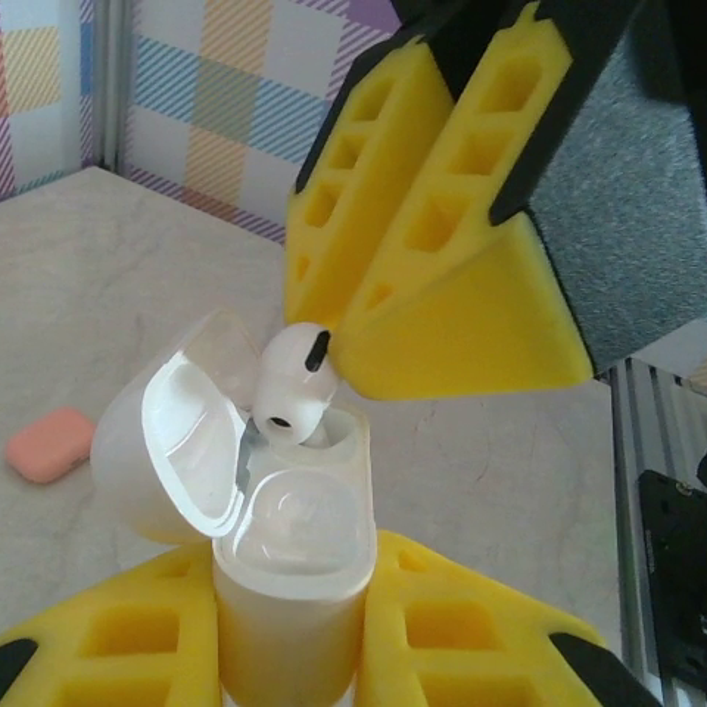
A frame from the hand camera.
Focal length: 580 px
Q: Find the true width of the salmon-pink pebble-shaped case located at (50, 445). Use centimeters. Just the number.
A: 5.8
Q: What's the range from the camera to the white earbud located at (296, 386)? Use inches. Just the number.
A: 3.8
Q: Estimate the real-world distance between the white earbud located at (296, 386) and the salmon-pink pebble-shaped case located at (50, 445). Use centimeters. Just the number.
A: 34.0
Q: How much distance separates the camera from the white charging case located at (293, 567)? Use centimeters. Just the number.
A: 7.1
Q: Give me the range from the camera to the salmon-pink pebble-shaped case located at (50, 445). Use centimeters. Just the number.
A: 39.2
